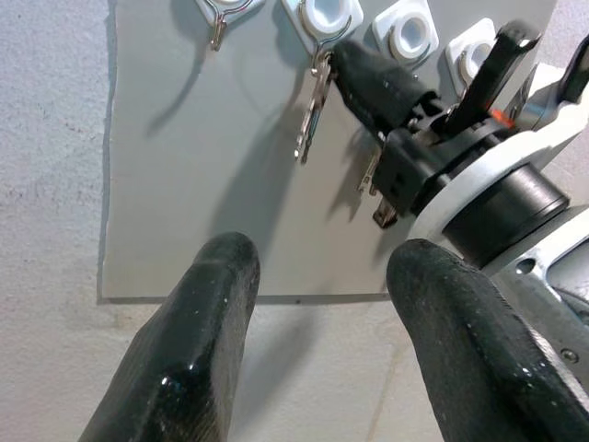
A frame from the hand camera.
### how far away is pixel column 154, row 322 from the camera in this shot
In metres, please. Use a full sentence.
From the lens, pixel column 154, row 322 is about 0.065 meters away.

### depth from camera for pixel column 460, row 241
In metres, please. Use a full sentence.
In camera coordinates, pixel column 460, row 241 has a depth of 0.150 meters.

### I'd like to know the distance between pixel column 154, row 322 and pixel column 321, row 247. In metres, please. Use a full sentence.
distance from pixel column 154, row 322 to pixel column 321, row 247 is roughly 0.214 meters

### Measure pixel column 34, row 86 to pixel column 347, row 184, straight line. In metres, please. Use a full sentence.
The distance from pixel column 34, row 86 to pixel column 347, row 184 is 0.183 meters.

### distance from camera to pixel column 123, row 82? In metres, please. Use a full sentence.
The z-distance from the camera to pixel column 123, row 82 is 0.191 meters.

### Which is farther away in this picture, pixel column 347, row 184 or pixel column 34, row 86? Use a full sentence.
Of the pair pixel column 347, row 184 and pixel column 34, row 86, the one farther out is pixel column 347, row 184.

